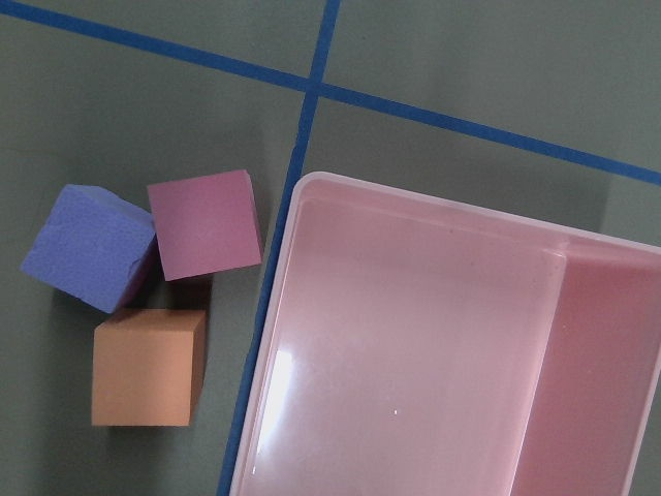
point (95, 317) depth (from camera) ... 347 millimeters
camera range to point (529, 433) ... 389 millimeters
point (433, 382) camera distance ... 382 millimeters
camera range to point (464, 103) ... 368 millimeters
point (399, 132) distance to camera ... 363 millimeters
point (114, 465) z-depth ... 358 millimeters
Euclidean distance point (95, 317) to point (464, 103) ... 320 millimeters
